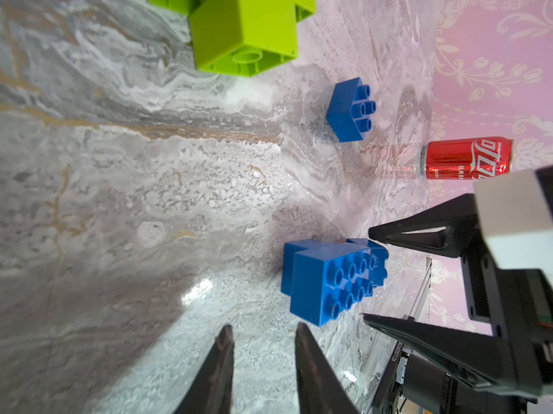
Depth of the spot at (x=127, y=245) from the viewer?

about 83 mm

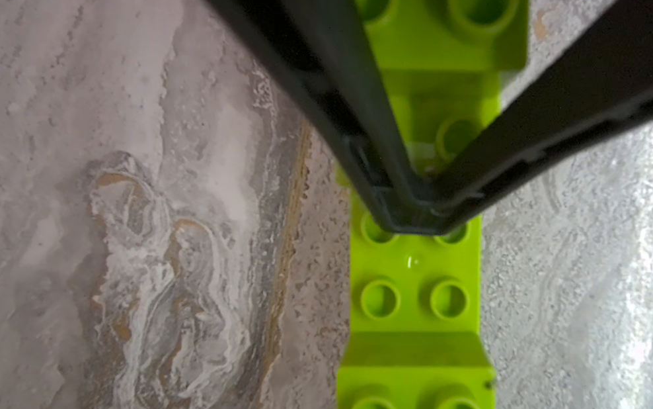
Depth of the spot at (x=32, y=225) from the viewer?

about 165 mm

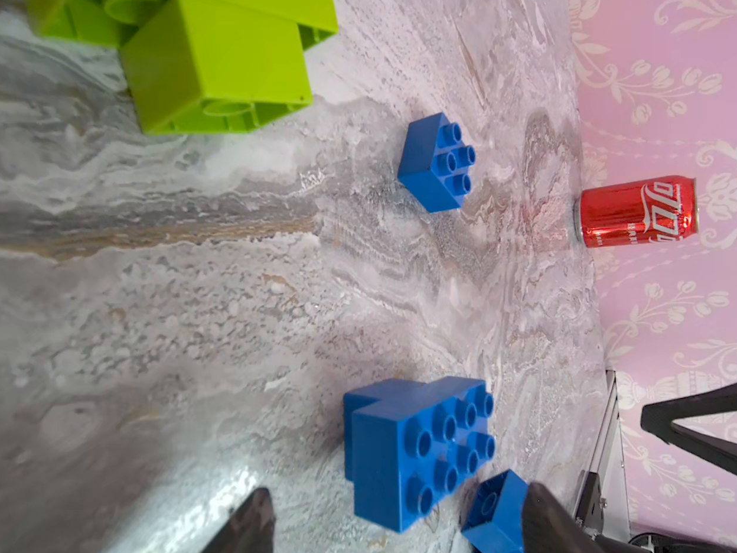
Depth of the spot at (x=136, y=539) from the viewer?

about 102 mm

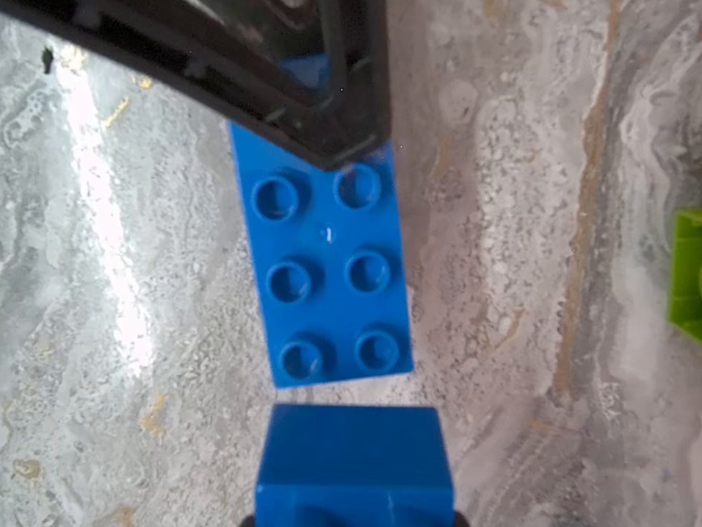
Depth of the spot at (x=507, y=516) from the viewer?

about 165 mm

